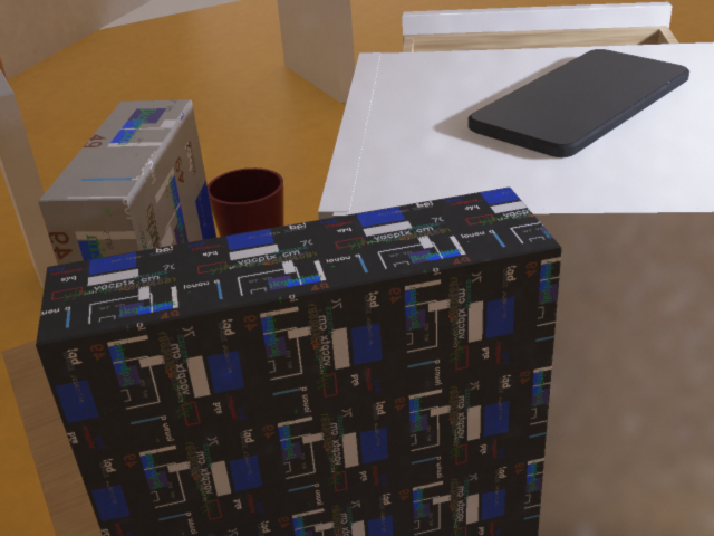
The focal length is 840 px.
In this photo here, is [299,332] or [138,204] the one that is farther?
[138,204]

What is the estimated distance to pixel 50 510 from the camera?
60.4 centimetres

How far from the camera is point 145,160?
59.2 centimetres

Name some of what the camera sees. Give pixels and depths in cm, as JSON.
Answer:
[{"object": "phone", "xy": [578, 102], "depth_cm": 51.0}]

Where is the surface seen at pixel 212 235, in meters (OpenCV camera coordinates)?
(-0.129, -0.029, 0.743)

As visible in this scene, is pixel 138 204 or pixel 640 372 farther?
pixel 138 204

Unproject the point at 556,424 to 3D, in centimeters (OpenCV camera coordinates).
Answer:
(11.8, 9.3, 49.5)

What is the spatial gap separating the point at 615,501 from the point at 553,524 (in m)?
0.043

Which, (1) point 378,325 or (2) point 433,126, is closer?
(1) point 378,325

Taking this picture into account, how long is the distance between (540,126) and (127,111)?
0.349 m

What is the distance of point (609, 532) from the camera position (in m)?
0.542

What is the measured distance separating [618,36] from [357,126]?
1.158 feet

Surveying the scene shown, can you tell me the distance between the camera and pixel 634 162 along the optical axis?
457mm

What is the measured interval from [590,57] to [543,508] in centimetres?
30.3

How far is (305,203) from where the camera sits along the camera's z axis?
2.876 meters

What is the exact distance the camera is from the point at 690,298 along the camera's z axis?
1.435 ft

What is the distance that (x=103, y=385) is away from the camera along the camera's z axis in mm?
308

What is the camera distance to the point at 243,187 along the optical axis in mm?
811
